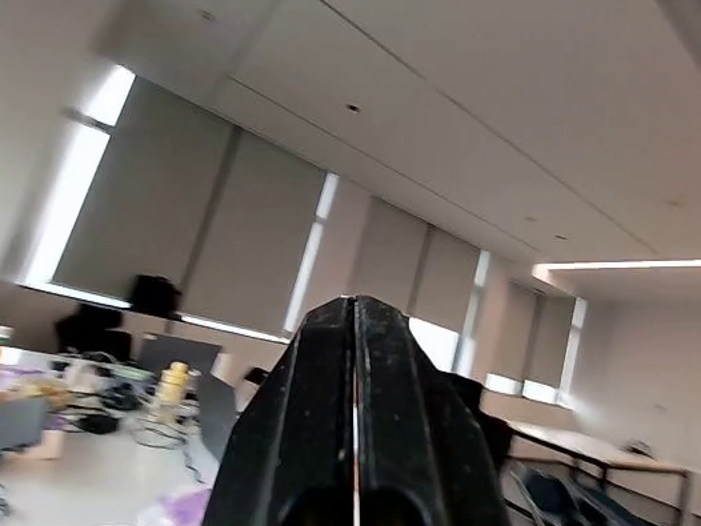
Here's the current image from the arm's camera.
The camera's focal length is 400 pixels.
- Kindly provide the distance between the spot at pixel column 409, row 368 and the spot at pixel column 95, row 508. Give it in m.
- 0.871 meters.
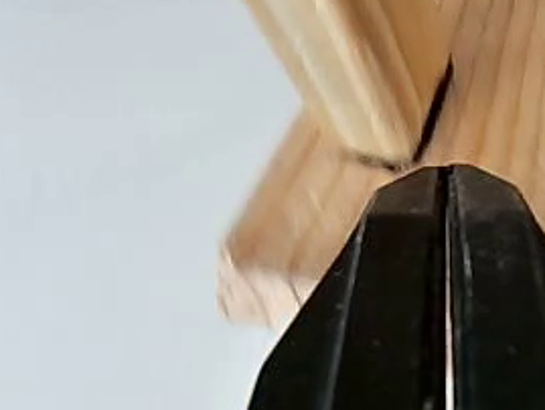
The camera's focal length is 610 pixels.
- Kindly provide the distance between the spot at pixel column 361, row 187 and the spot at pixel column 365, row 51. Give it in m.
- 0.031 meters.
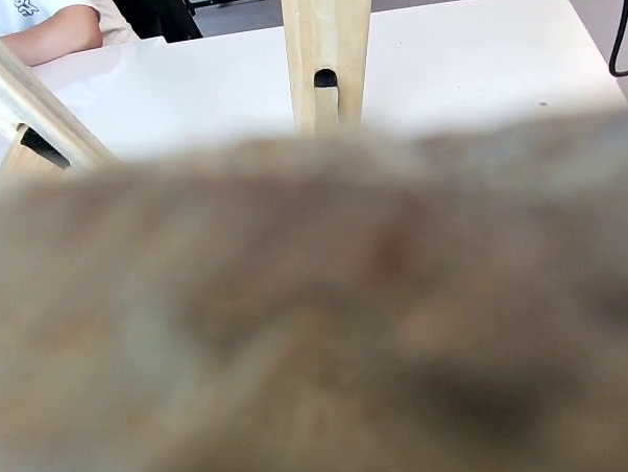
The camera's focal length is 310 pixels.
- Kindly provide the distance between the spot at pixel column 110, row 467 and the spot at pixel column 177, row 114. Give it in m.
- 0.460 meters.
